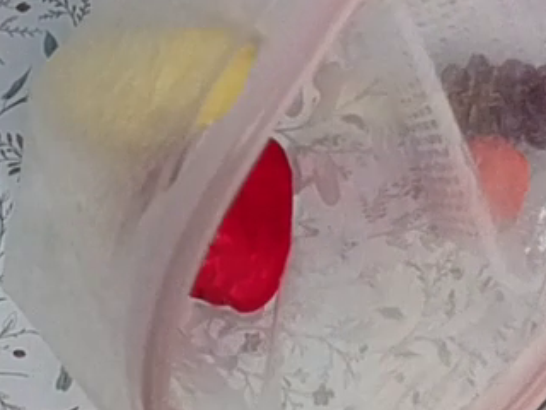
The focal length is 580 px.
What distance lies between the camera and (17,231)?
0.345m

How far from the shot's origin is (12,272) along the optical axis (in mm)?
346

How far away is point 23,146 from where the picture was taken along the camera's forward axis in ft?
1.173

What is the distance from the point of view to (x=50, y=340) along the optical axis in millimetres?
354

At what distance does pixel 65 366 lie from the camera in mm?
353

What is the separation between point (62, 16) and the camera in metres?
0.371

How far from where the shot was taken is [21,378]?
0.350 metres

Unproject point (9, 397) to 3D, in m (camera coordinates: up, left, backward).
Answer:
(-0.132, 0.171, -0.347)

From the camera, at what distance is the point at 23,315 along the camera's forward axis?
1.158 feet

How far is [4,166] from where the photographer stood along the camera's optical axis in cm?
35.3
